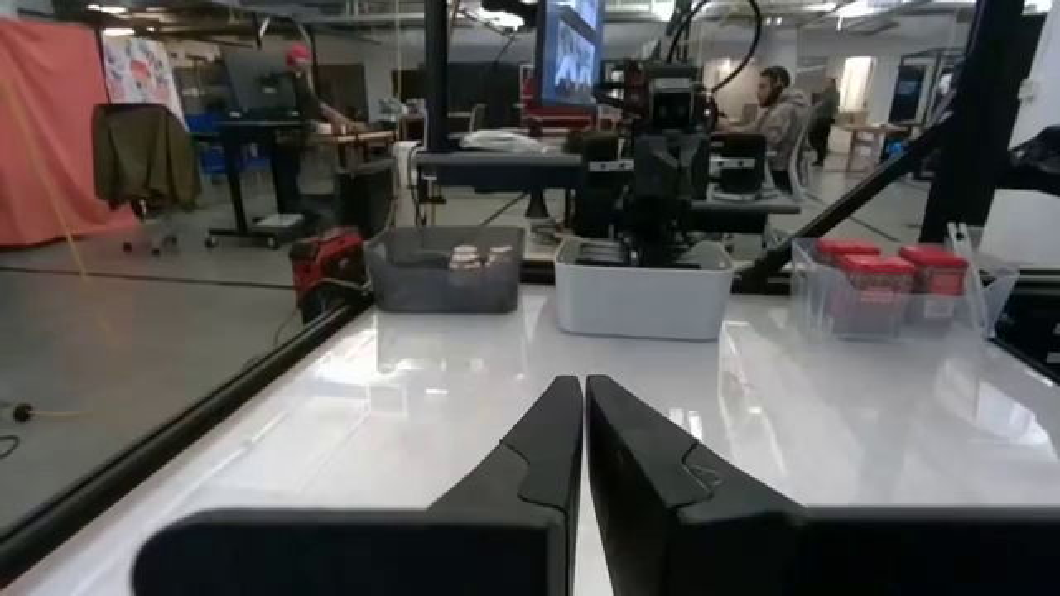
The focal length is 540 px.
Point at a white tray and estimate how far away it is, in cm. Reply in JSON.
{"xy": [643, 310], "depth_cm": 57.3}
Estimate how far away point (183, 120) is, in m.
4.14
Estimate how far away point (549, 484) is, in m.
0.06
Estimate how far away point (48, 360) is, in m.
2.51
